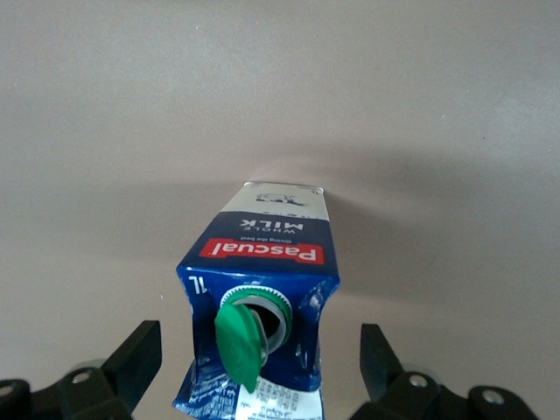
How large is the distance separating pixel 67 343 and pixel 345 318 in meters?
0.322

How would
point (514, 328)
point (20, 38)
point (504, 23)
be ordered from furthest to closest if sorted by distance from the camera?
point (514, 328), point (20, 38), point (504, 23)

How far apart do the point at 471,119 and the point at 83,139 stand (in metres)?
0.361

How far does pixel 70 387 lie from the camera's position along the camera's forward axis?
0.099m

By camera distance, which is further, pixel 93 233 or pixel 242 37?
pixel 93 233

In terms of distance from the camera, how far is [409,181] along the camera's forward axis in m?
0.318

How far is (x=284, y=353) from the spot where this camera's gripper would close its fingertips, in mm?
23

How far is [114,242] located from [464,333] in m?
0.383

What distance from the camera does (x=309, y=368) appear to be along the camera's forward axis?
143 mm

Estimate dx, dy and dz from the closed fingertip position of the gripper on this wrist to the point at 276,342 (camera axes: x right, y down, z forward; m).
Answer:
(0.008, -0.010, -0.026)

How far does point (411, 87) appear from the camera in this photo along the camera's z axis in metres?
0.295

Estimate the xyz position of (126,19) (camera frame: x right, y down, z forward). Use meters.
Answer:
(-0.136, -0.169, 0.293)

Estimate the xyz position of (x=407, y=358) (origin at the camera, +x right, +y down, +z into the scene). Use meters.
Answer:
(0.138, 0.160, 0.372)

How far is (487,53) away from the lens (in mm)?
284

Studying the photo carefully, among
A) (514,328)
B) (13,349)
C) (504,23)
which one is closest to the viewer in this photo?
(504,23)

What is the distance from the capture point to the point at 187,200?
336 mm

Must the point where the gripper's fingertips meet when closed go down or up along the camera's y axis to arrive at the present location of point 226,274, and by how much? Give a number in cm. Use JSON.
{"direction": "up", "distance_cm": 3.8}

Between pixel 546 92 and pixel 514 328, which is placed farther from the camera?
pixel 514 328

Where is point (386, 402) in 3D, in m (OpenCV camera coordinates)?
(0.028, 0.051, 0.091)

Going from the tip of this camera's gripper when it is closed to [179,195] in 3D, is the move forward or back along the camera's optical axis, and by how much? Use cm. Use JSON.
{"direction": "forward", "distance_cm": 17.0}

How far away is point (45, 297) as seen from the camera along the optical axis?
0.376 m

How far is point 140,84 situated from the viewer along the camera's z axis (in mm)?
307

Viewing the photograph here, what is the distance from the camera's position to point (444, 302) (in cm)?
35.0

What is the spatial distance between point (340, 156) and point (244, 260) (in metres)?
0.195

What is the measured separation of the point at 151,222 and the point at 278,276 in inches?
9.63

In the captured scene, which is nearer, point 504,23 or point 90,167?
point 504,23

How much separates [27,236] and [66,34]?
20.7 centimetres
